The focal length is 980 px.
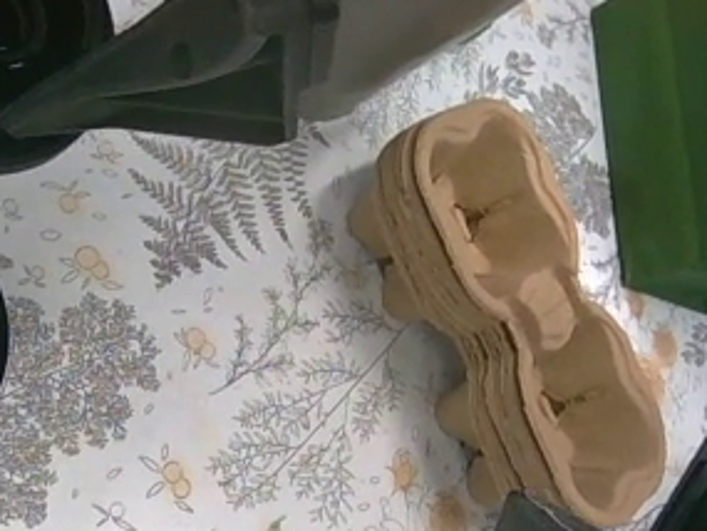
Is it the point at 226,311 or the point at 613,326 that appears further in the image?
the point at 613,326

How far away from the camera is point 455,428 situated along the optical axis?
19.75 inches

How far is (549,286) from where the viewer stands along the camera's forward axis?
49.4 centimetres

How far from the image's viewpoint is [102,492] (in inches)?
14.59

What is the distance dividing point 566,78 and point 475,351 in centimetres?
29.0

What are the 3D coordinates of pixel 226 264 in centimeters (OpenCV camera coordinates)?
(-5.9, 0.0, 44.8)

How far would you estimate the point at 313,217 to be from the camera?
495mm

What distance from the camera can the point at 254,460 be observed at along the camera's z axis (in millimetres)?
426

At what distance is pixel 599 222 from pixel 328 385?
0.923 feet

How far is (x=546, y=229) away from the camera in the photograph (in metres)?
0.52

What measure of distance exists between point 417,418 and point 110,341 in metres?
0.18

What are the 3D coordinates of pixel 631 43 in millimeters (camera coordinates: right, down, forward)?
(184, -147, 711)

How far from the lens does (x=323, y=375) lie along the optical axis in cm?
46.8

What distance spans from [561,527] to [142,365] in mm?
297

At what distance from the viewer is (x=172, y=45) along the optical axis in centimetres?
22.1

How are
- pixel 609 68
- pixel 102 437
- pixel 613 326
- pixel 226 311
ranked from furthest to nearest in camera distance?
pixel 609 68, pixel 613 326, pixel 226 311, pixel 102 437

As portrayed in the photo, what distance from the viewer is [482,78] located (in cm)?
62.9

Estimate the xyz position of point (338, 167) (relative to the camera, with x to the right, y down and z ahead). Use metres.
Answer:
(-0.009, -0.049, 0.518)

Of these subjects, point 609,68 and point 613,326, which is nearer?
point 613,326

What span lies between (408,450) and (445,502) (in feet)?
0.12

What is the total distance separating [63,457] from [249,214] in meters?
0.15

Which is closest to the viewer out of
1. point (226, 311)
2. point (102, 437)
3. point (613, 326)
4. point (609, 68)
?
point (102, 437)
